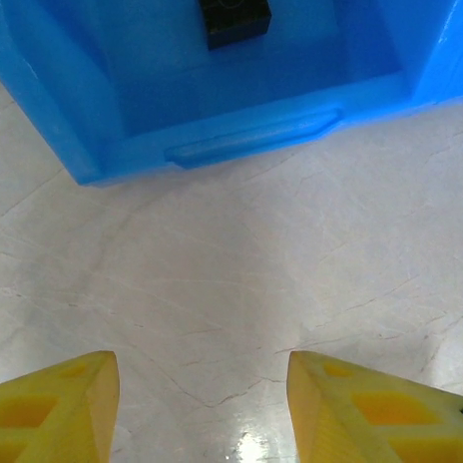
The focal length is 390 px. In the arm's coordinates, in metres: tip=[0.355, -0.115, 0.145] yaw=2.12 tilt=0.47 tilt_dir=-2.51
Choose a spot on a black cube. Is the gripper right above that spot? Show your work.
Black cube: pixel (236, 13)
Where the gripper would land: (209, 292)
Offset right in the picture ≈ 0.014 m
Offset up in the picture ≈ 0.139 m
Picture right, in the arm's axes = (cos(yaw), sin(yaw)) = (cos(2.12), sin(2.12)) = (-0.522, 0.853)
Picture up, in the arm's axes = (-sin(yaw), cos(yaw)) = (-0.853, -0.522)
Move = offset right * picture right + offset up * picture up = 0.014 * (-0.522, 0.853) + 0.139 * (-0.853, -0.522) = (-0.126, -0.061) m
Goal = tip + move = (0.355, -0.115) + (-0.126, -0.061) = (0.229, -0.176) m
Length of the move = sqrt((-0.126)^2 + (-0.061)^2) = 0.140 m
Lined up (within 0.02 m)? 0.140 >= 0.02, so no
